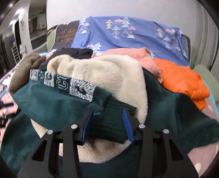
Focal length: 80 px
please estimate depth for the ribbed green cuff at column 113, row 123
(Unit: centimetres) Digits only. 11.6
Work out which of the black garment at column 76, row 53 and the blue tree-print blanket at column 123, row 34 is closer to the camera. black garment
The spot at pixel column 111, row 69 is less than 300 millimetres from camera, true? Yes.
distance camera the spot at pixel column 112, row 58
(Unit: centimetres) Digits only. 15.6
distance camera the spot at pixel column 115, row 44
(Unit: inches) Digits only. 31.5
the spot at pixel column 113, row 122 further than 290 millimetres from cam No.
